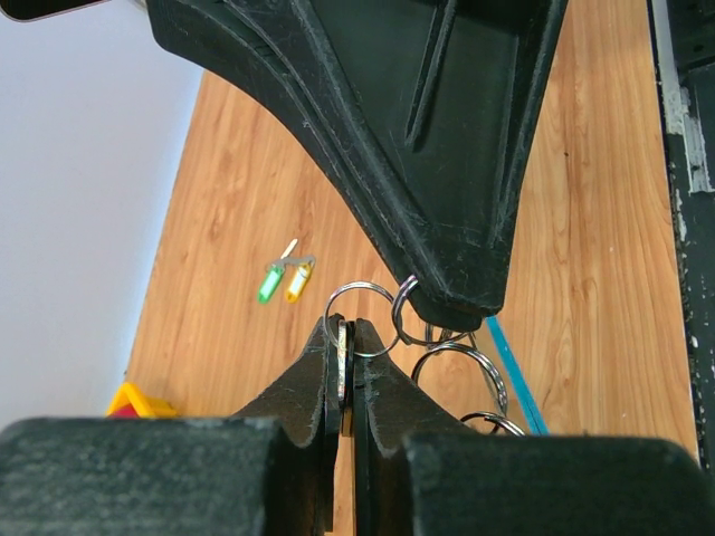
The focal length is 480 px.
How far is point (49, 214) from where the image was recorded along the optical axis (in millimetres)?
686

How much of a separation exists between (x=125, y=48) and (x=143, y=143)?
163 mm

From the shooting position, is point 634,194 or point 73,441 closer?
point 73,441

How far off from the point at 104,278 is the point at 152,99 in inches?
12.91

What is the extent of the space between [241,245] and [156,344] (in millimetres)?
202

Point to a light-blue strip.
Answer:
(513, 374)

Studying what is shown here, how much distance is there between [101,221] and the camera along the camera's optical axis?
0.742m

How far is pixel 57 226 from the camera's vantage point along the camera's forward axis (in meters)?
0.693

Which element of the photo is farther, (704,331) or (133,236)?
(133,236)

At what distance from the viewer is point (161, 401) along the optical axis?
61.3 centimetres

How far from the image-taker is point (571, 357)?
349 millimetres

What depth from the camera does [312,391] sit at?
0.294ft

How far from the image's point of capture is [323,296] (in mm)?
521

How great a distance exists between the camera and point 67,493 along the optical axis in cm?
3.0

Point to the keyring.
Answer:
(460, 369)

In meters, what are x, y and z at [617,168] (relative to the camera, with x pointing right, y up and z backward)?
(0.201, 0.077, -0.375)

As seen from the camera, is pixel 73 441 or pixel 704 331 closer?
pixel 73 441

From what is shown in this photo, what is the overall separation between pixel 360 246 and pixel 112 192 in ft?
1.563

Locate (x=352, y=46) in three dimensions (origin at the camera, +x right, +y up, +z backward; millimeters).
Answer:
(-1, 47, -103)
